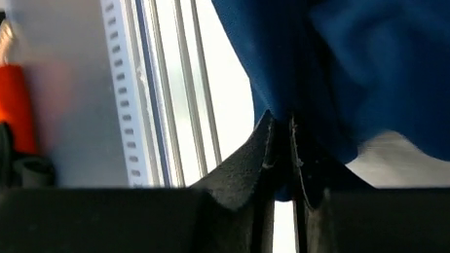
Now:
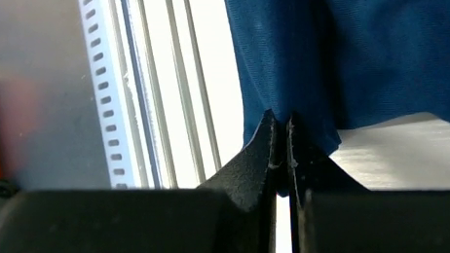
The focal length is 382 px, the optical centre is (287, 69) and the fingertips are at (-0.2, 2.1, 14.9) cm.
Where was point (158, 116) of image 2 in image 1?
[167, 109]
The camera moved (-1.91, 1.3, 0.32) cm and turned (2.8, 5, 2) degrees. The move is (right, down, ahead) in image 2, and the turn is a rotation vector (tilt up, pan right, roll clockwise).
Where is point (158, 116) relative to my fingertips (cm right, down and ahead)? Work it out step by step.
In image 1: (167, 109)
Lens distortion: small
Without the rotation = (167, 109) rotated by (-2.8, -5, -2) degrees = (130, 135)
Parallax in x = 130 - 158 = -28 px
Pixels from centre = 130 - 287 = -157 px
Depth = (focal length * move right - pixels from centre * move ahead) / parallax = (382 * (-1.91) - (-157) * 0.32) / (-28) = (-729.62 - (-50.24)) / (-28) = -679.38 / (-28) = 24.3 cm
Right of the camera = (x - centre x) * depth / focal length = (158 - 287) * 24.3 / 382 = -8.2 cm
Down from the camera = (y - centre y) * depth / focal length = (116 - 69) * 24.3 / 382 = 3.0 cm
From the fingertips = (right, down, depth) - fingertips = (-8.2, 3.0, 24.3) - (-0.2, 2.1, 14.9) = (-8.0, 0.9, 9.4) cm
If I closed now, would that point be between the fingertips? no
